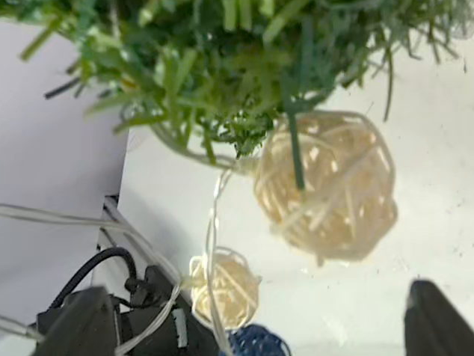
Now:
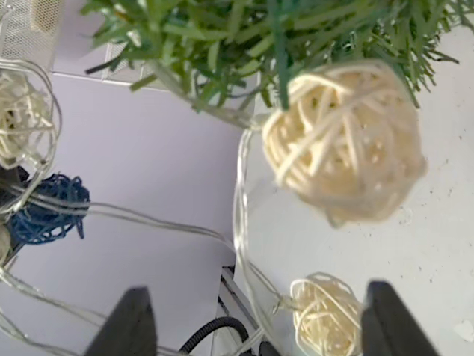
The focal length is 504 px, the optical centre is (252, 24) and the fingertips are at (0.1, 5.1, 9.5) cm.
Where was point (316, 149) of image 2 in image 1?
[320, 209]
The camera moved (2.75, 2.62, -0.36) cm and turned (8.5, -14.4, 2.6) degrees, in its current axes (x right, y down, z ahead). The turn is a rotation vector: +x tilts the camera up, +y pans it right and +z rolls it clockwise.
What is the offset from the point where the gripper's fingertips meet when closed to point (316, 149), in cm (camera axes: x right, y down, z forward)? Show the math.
Match in image 1: (320, 209)
Lens distortion: small
Without the rotation = (320, 209) rotated by (-8.5, 14.4, -2.6) degrees = (479, 311)
Parallax in x = 479 - 316 = 163 px
Pixels from centre = 479 - 252 = 227 px
Depth = (focal length * move right - pixels from centre * move ahead) / parallax = (504 * 2.75 - 227 * (-0.36)) / 163 = (1386 - (-81.72)) / 163 = 1467.72 / 163 = 9.0 cm
Right of the camera = (x - centre x) * depth / focal length = (316 - 252) * 9.0 / 504 = 1.1 cm
Down from the camera = (y - centre y) * depth / focal length = (149 - 24) * 9.0 / 504 = 2.2 cm
From the fingertips = (right, down, depth) - fingertips = (1.1, 2.2, 9.0) - (0.1, 5.1, 9.5) = (1.0, -2.9, -0.5) cm
Between the fingers? no
